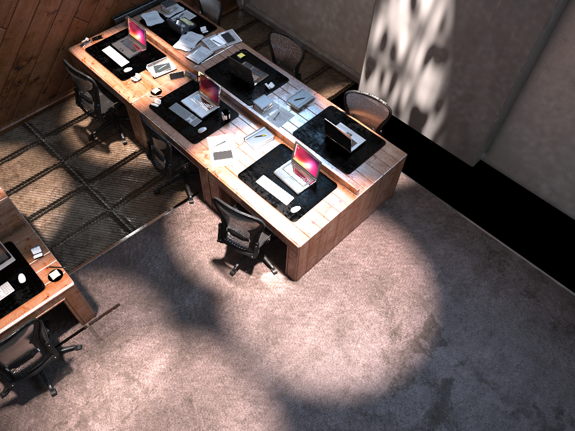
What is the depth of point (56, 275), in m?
4.51
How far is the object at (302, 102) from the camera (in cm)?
593.8
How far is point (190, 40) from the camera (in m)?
6.51
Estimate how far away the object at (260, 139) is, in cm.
552.1
